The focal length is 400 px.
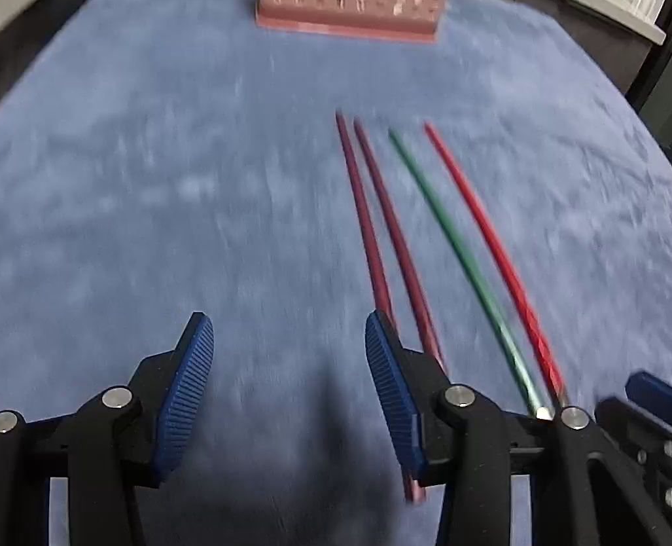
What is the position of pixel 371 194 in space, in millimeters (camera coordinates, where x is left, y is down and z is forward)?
(-21, -46, 232)

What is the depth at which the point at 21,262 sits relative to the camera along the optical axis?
0.549 feet

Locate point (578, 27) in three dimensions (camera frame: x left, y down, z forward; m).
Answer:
(-0.615, -0.554, 0.710)

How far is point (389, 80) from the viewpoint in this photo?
29.8 centimetres

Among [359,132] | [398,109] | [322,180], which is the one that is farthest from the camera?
[398,109]

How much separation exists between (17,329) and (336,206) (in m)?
0.18

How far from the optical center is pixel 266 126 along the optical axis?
246 millimetres

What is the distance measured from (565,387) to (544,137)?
8.49 inches

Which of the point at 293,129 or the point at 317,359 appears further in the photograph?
the point at 293,129

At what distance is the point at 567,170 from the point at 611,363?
163 millimetres

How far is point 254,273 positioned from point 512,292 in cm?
14.3

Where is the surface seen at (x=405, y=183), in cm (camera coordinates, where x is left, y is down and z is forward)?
(-4.4, -5.4, 24.3)

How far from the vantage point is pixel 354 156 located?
24.6cm

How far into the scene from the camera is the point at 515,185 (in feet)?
0.86

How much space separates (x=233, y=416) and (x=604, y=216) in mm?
298

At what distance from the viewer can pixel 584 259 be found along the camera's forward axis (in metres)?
0.24

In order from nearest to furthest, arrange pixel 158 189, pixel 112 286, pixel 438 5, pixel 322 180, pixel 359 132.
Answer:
pixel 112 286
pixel 158 189
pixel 322 180
pixel 359 132
pixel 438 5

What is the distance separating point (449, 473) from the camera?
0.07 metres

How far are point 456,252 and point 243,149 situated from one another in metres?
0.14

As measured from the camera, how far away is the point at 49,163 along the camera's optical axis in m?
0.20

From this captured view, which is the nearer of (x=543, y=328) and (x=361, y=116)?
(x=543, y=328)

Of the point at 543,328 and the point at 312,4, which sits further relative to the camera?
the point at 312,4

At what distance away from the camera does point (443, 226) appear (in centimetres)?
23.0
